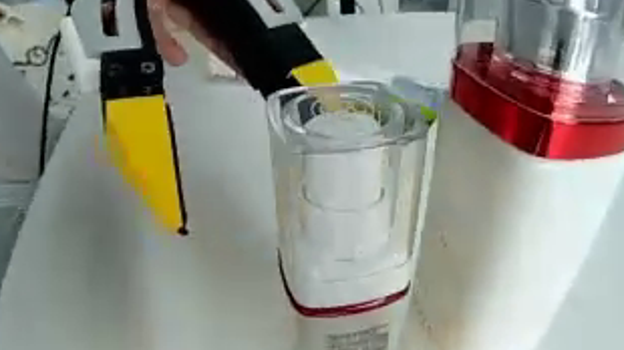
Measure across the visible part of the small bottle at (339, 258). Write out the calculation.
Physical size ≈ 2.9 cm
Edge pixels: (280, 263), (412, 252)
Apparent size = sqrt((412 - 280)^2 + (263 - 252)^2) = 132 px
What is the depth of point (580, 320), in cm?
17.9
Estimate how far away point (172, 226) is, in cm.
13.1
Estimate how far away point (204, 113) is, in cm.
35.8
